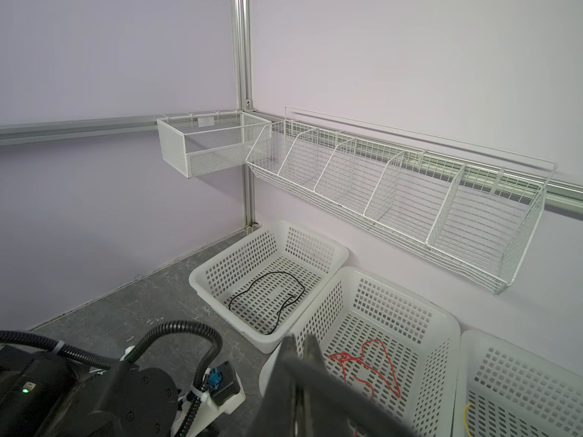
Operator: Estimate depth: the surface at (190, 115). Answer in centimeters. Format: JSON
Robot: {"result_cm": 67.1}
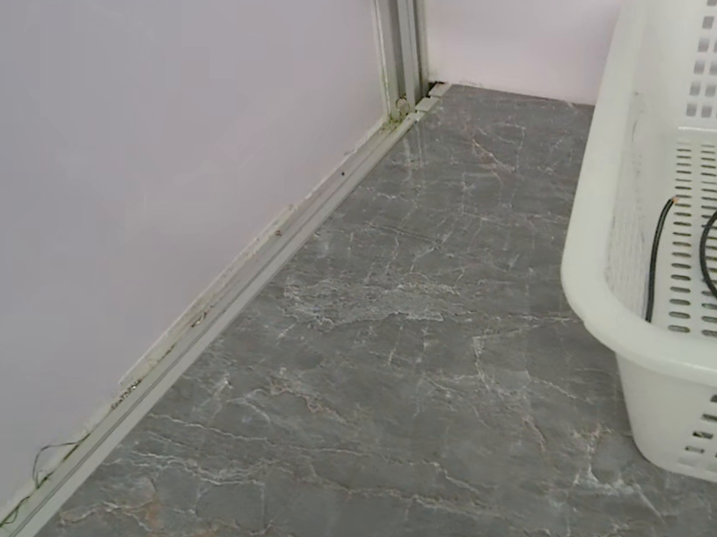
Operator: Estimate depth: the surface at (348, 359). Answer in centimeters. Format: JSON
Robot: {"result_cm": 31.1}
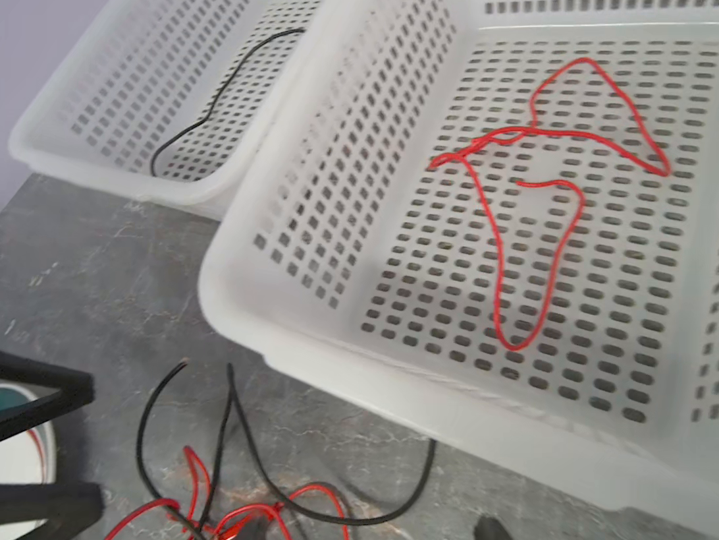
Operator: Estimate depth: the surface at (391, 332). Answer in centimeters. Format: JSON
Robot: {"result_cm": 28.9}
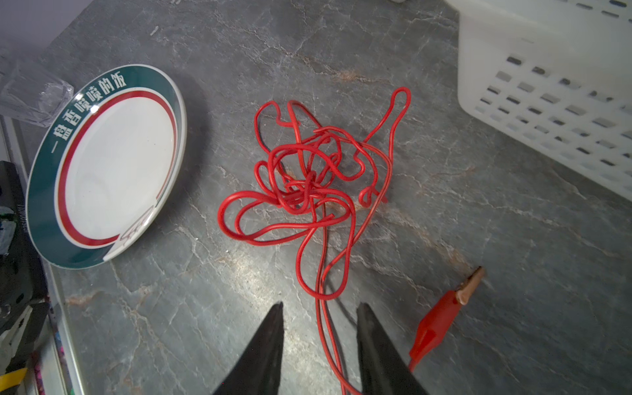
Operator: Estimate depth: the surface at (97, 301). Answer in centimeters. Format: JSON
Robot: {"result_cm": 21.0}
